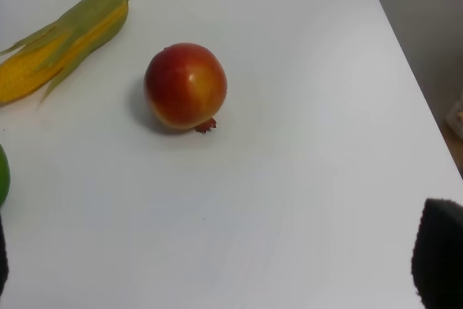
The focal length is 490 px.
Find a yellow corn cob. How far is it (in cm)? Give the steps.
Pixel: (52, 51)
Edges: (47, 26), (74, 68)
Span in the image = sqrt((74 - 47)^2 + (68 - 26)^2) = 50 px
Actual span: about 4.9 cm
Depth = focal length * actual span / span in the image = 490 * 4.9 / 50 = 48.0 cm
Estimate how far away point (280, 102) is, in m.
0.50
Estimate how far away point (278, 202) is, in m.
0.42
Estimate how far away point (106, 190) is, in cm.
43.0
